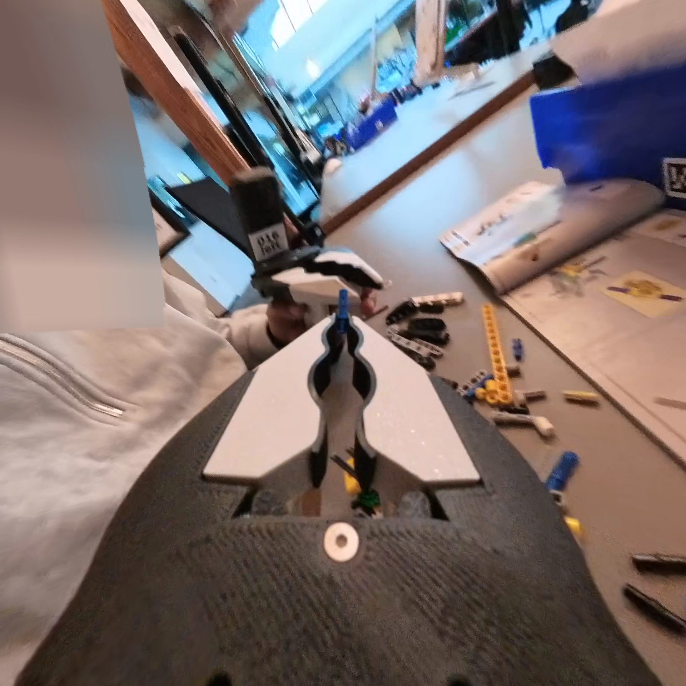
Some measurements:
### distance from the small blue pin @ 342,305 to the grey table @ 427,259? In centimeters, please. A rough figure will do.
Roughly 29 centimeters in a straight line.

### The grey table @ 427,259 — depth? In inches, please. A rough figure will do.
Estimated at 15 inches.

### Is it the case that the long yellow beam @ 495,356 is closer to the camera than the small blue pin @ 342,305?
No

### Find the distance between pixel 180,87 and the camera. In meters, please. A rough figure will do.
1.48 meters, roughly.

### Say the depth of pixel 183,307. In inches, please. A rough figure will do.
Somewhere near 14 inches.

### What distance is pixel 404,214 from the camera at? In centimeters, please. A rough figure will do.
Its depth is about 57 centimeters.

